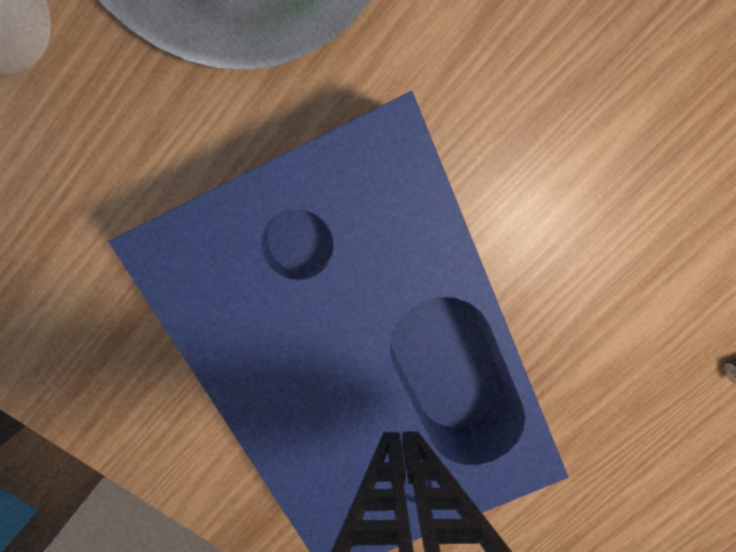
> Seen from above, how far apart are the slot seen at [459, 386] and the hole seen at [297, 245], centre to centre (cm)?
9.5 cm.
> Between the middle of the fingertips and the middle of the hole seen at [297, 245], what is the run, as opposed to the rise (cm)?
7.9 cm.
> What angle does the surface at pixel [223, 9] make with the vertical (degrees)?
63°.
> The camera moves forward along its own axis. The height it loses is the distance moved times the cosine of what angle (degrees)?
15°.
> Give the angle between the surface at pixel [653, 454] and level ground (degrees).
0°.
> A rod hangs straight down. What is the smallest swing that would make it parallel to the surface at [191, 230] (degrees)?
90°.
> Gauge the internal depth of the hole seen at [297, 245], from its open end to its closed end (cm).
1.3 cm.
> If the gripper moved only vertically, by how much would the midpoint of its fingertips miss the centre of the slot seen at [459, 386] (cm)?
3.0 cm.
